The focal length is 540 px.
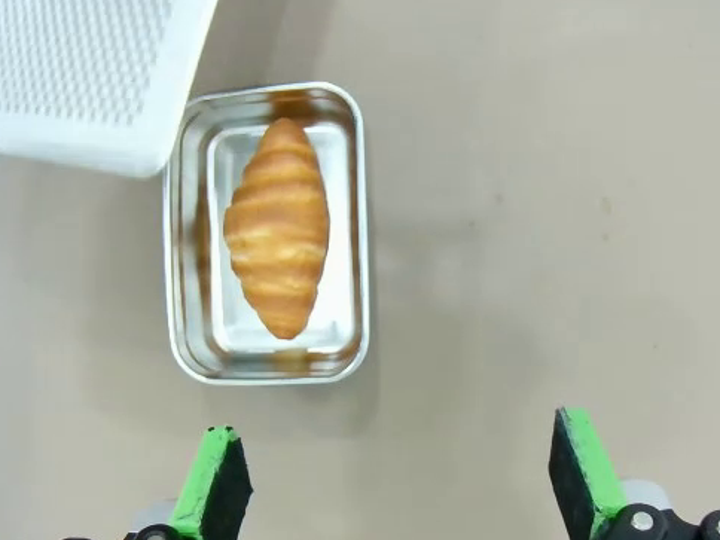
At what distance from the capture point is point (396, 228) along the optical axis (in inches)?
14.55

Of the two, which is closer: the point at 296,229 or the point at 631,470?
the point at 296,229

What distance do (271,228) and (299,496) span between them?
0.655 ft

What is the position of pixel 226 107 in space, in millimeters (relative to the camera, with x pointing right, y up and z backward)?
(-94, 115, -362)

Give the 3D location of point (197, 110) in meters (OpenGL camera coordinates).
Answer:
(-0.117, 0.114, -0.364)

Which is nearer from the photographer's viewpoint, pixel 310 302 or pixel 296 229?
pixel 296 229

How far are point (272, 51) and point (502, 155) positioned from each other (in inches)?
7.21

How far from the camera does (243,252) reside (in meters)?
0.336

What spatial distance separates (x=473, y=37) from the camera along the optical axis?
365 mm

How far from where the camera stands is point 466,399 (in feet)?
1.205

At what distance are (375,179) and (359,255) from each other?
54 millimetres

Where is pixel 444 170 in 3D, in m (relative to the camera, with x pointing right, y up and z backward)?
(0.058, 0.070, -0.367)

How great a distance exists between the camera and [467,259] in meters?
0.367

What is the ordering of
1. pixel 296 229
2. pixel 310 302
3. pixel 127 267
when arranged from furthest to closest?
pixel 127 267, pixel 310 302, pixel 296 229

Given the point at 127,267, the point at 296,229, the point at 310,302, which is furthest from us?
the point at 127,267

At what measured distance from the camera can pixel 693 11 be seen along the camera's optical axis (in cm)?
35.3

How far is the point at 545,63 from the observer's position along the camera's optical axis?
362 mm

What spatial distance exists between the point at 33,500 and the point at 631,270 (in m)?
0.537

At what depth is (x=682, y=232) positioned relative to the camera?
355mm

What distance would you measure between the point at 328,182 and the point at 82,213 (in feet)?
0.647

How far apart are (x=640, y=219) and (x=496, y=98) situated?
0.138 m

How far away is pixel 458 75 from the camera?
1.201ft

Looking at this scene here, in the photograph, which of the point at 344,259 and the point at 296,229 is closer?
the point at 296,229
